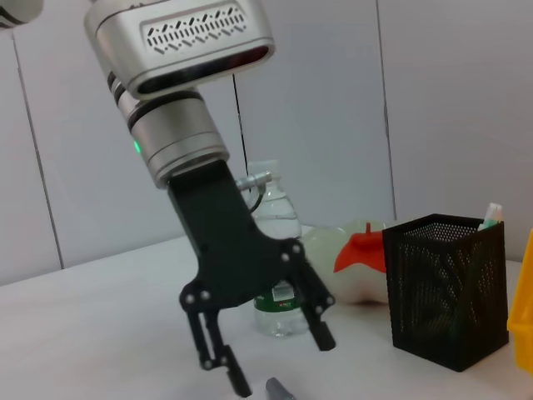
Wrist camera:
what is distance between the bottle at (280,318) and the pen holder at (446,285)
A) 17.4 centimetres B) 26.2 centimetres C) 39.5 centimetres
A) 17.4 centimetres
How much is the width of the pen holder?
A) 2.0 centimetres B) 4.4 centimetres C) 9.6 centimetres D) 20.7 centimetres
C) 9.6 centimetres
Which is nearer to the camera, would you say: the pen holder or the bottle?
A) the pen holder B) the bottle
A) the pen holder
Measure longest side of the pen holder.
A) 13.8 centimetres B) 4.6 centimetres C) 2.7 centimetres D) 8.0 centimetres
A) 13.8 centimetres
